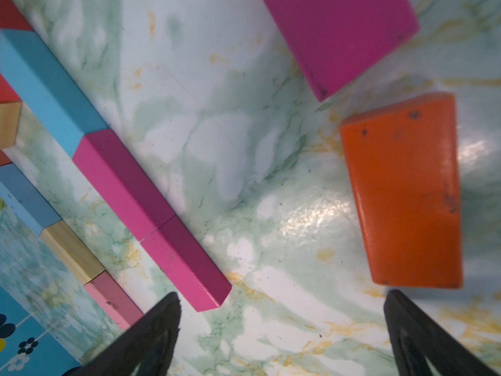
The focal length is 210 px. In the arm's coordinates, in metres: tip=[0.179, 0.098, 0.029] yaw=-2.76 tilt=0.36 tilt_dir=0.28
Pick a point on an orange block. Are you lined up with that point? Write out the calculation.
Orange block: pixel (404, 195)
Spot straight below the gripper: (293, 265)
Error right in the image ≈ 0.038 m
Error up in the image ≈ 0.056 m
Image right, in the arm's axes = (cos(yaw), sin(yaw)) = (cos(-2.76), sin(-2.76)) = (-0.928, -0.372)
Image up, in the arm's axes = (-sin(yaw), cos(yaw)) = (0.372, -0.928)
Move = error right * image right + error up * image up = 0.038 * (-0.928, -0.372) + 0.056 * (0.372, -0.928) = (-0.014, -0.066) m
Goal = tip + move = (0.179, 0.098) + (-0.014, -0.066) = (0.165, 0.032) m
Length of the move = sqrt((-0.014)^2 + (-0.066)^2) = 0.067 m
Lined up (within 0.02 m)? 0.067 >= 0.02, so no
